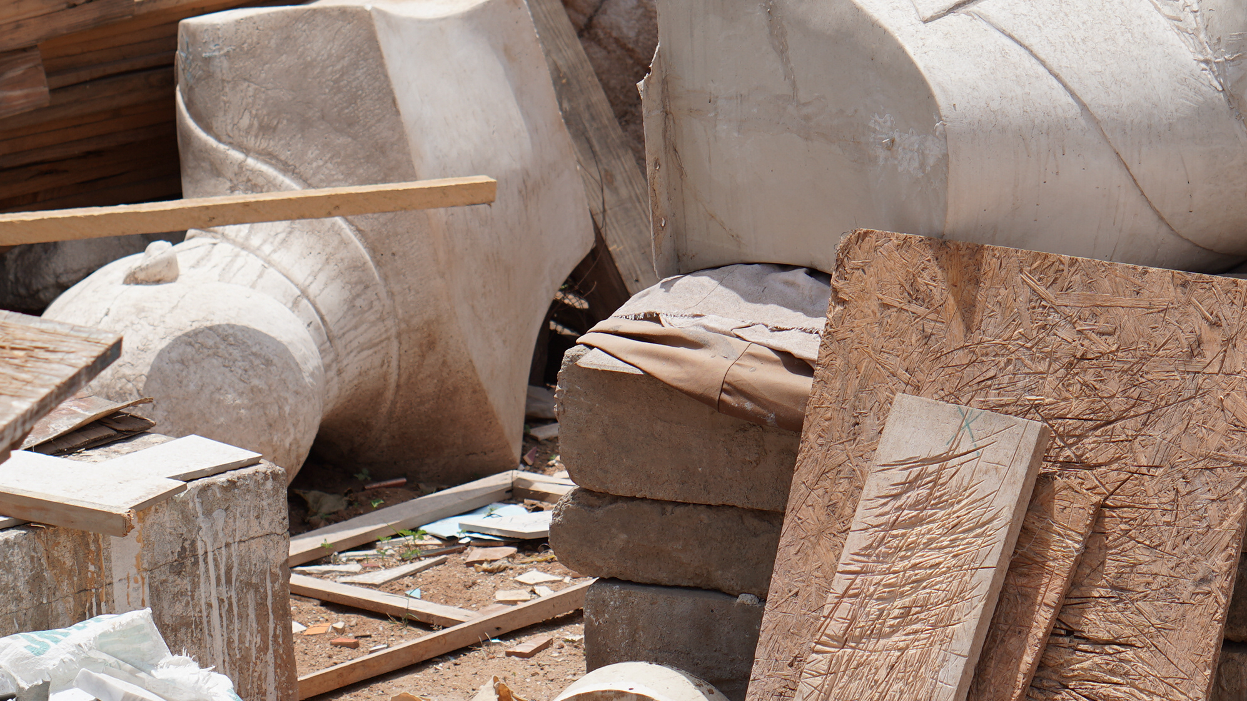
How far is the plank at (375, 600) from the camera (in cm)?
670.8
